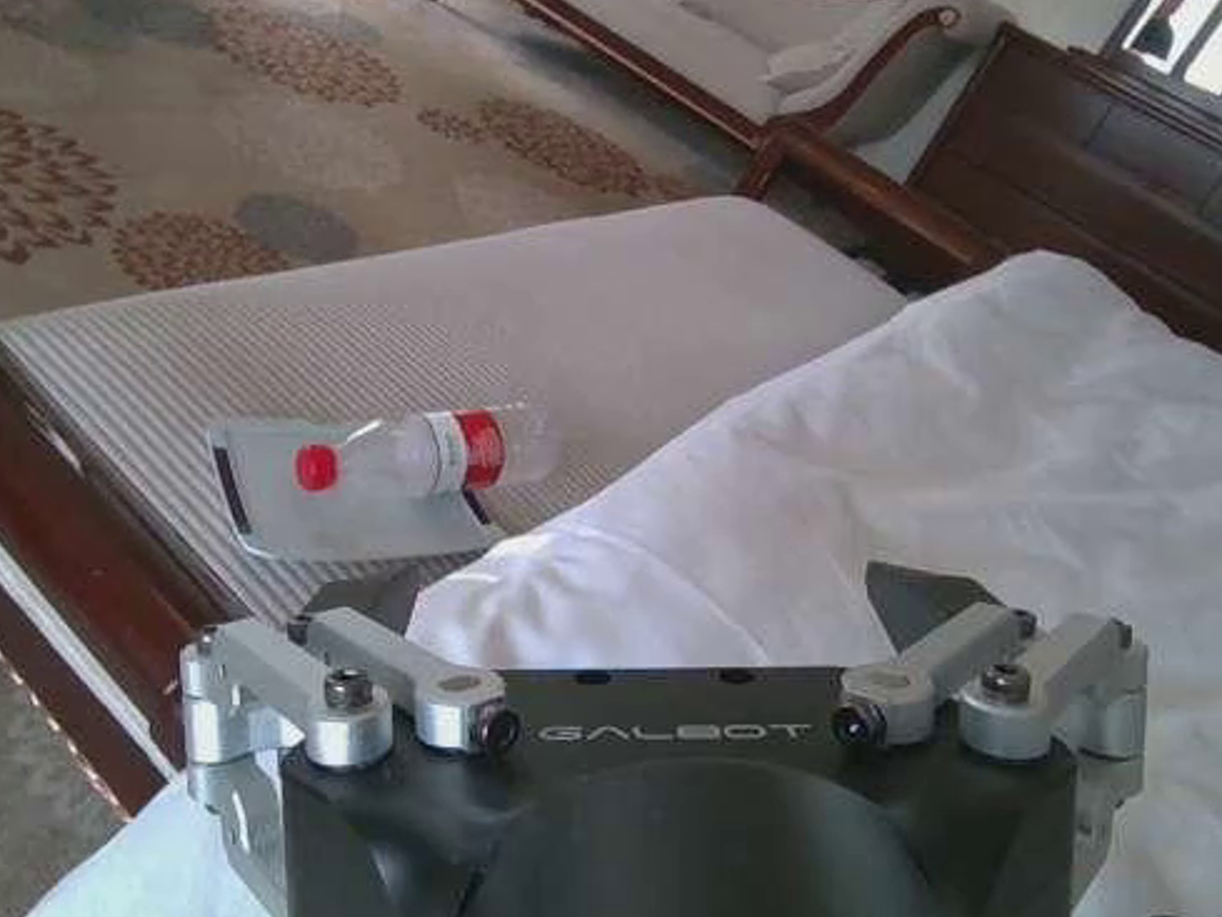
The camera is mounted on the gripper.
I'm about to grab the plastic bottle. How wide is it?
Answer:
6.1 cm
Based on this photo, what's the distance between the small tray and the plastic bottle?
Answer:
7.9 cm
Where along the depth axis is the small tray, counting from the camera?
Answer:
68.6 cm
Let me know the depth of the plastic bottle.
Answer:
71.8 cm
